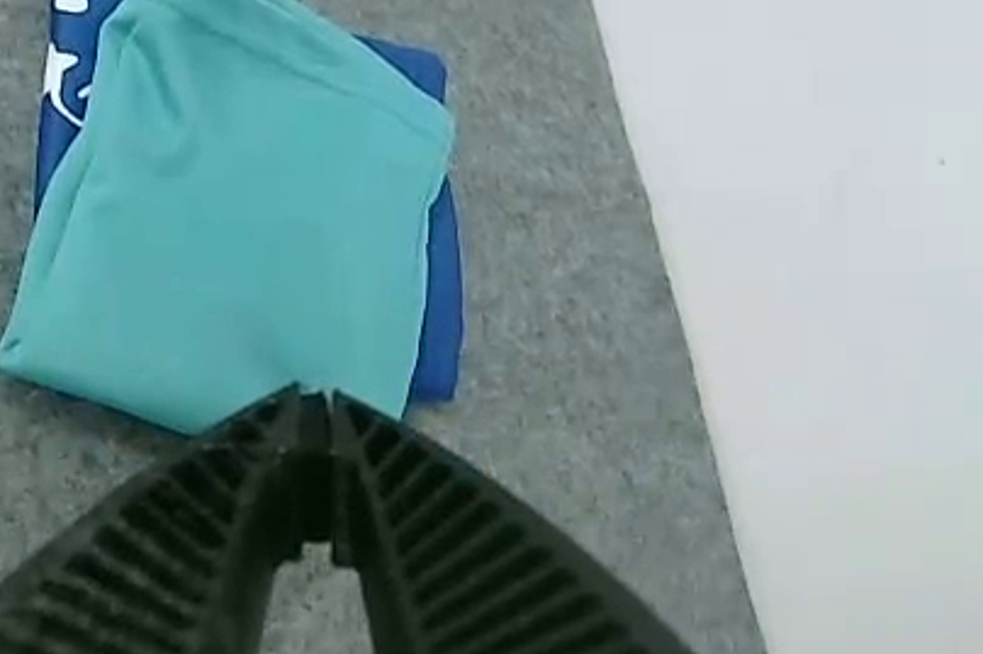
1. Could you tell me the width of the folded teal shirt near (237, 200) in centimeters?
13.8 centimeters
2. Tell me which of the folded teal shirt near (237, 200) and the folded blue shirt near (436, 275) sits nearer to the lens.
The folded teal shirt
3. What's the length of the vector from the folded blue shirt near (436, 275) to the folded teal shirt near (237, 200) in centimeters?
11.1 centimeters
